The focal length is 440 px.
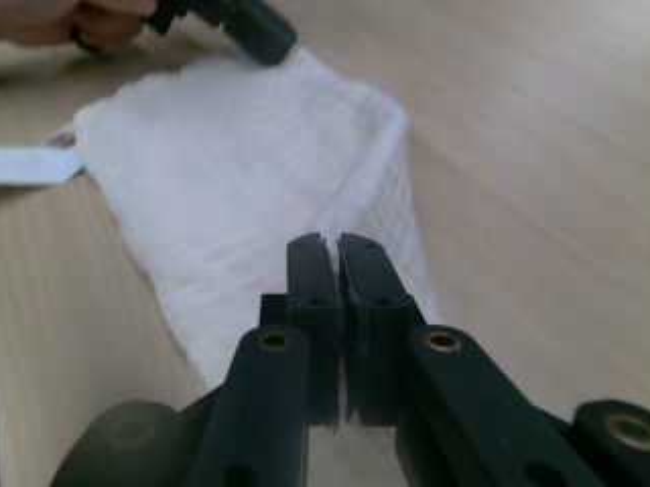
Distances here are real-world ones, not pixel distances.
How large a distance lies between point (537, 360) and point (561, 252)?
5.1cm

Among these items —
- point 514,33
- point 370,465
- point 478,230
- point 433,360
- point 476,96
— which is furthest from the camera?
point 514,33

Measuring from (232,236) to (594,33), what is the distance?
25.6cm

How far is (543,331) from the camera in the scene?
16.8 cm

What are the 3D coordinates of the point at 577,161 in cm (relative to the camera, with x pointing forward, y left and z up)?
(21.9, -12.0, 3.9)

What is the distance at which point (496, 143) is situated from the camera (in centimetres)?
23.1

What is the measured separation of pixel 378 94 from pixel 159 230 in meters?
0.140

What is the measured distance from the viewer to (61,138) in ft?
0.879

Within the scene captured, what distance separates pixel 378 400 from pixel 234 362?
2.9cm

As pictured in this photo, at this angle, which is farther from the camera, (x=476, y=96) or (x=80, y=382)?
(x=476, y=96)

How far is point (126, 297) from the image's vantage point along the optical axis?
192 mm

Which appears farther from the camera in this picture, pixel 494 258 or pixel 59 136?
pixel 59 136

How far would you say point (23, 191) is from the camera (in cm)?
24.5

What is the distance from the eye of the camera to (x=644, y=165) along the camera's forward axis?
0.214m

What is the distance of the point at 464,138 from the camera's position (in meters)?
0.235

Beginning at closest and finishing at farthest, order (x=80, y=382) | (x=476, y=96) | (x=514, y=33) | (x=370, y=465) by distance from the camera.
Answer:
1. (x=370, y=465)
2. (x=80, y=382)
3. (x=476, y=96)
4. (x=514, y=33)

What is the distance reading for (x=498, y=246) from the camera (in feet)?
0.631

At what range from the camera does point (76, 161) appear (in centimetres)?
25.0

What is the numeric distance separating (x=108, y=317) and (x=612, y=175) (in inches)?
9.32

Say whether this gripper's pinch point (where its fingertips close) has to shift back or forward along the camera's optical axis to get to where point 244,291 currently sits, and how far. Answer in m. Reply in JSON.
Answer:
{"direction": "forward", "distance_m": 0.071}

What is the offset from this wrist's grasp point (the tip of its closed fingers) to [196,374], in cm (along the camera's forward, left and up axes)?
(5.1, 4.9, -4.3)

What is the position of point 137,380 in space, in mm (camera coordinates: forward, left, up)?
(168, 74, -54)

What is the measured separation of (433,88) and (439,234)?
109 mm

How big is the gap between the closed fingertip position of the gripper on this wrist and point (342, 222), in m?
0.077

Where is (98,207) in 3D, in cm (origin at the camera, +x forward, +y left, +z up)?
(23.0, 12.2, 1.9)

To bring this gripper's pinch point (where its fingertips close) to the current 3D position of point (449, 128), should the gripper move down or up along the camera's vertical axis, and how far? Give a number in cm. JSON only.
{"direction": "up", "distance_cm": 6.8}

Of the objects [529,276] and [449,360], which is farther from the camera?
[529,276]
